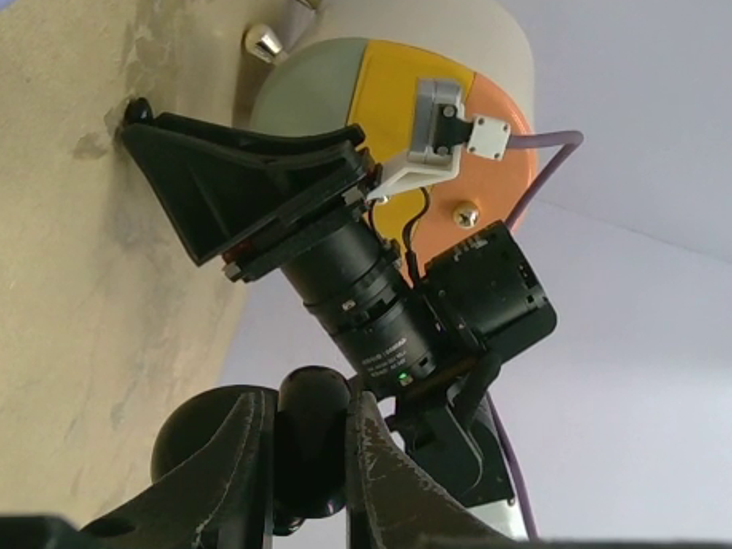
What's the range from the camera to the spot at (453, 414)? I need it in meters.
0.350 m
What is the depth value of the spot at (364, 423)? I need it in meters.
0.118 m
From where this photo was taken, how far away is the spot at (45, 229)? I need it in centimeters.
28.4 cm
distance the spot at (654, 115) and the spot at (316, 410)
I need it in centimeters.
70.4 cm
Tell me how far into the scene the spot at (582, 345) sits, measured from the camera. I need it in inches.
37.4 in
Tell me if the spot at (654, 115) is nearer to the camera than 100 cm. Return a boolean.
true
